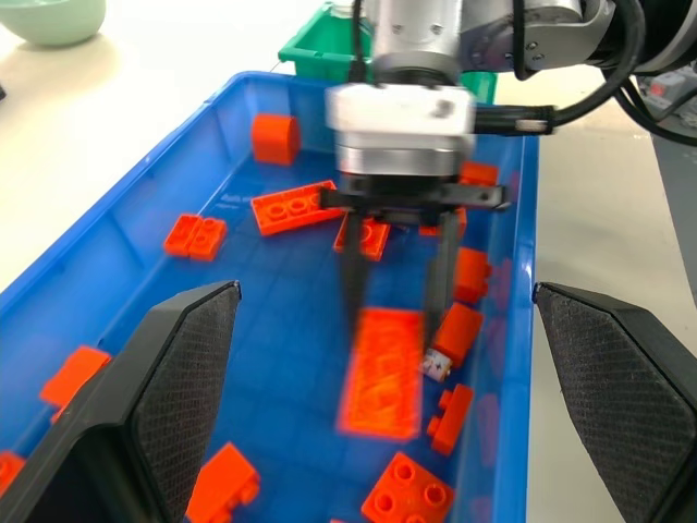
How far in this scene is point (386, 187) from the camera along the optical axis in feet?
0.671

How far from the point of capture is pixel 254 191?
0.328m

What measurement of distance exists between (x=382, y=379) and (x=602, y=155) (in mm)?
301

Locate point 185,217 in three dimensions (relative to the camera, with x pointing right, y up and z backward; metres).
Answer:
(-0.110, 0.033, -0.290)

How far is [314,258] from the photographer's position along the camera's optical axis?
282mm

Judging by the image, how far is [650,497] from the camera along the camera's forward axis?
63 millimetres

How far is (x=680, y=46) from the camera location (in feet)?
0.746

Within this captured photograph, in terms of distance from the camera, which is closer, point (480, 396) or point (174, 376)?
point (174, 376)

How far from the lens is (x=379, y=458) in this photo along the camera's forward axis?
0.200 meters

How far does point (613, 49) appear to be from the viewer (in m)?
0.233

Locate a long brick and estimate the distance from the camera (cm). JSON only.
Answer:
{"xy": [381, 371], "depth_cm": 21.8}

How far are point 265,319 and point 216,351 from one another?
16.8 cm

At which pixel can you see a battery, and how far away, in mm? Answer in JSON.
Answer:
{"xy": [437, 364], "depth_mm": 219}

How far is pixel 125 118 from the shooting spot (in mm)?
411

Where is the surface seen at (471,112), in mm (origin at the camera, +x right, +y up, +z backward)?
(54, 67, -188)

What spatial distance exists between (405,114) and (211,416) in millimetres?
145

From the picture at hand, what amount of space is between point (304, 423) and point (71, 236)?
0.152 meters

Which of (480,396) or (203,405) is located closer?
(203,405)

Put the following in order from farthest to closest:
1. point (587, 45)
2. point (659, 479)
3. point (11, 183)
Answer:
1. point (11, 183)
2. point (587, 45)
3. point (659, 479)
